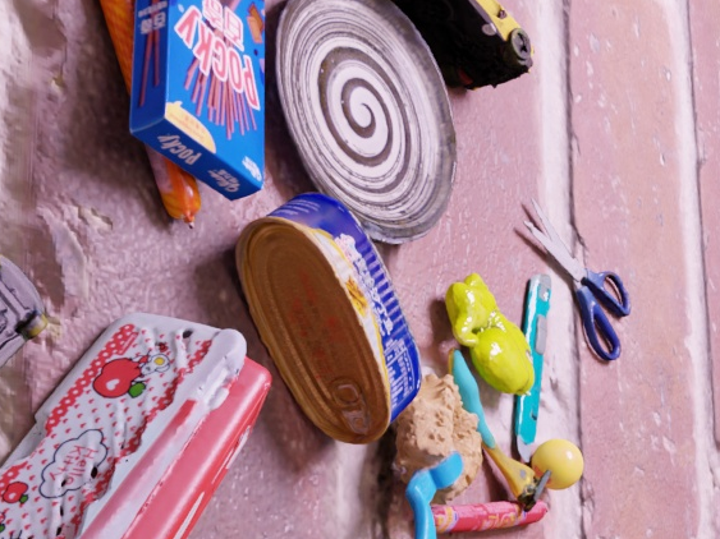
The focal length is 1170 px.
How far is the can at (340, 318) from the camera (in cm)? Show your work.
Edges: (276, 208), (380, 436)
Physical span parallel to the image plane ≈ 14.9 cm
Span in the image = sqrt((380 - 276)^2 + (436 - 208)^2) = 251 px
Depth = focal length * physical span / span in the image = 1170 * 14.9 / 251 = 69.5 cm
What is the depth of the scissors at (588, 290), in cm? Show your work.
Edges: (525, 203), (619, 355)
Physical span parallel to the image plane ≈ 15.2 cm
Span in the image = sqrt((619 - 525)^2 + (355 - 203)^2) = 179 px
Depth = focal length * physical span / span in the image = 1170 * 15.2 / 179 = 99.4 cm
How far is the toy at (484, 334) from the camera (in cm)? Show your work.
Edges: (456, 282), (525, 394)
Physical span parallel to the image plane ≈ 9.7 cm
Span in the image = sqrt((525 - 456)^2 + (394 - 282)^2) = 132 px
Depth = focal length * physical span / span in the image = 1170 * 9.7 / 132 = 86.0 cm
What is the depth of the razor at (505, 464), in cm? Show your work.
Edges: (450, 357), (539, 498)
Physical span parallel to the image plane ≈ 12.1 cm
Span in the image = sqrt((539 - 450)^2 + (498 - 357)^2) = 167 px
Depth = focal length * physical span / span in the image = 1170 * 12.1 / 167 = 84.8 cm
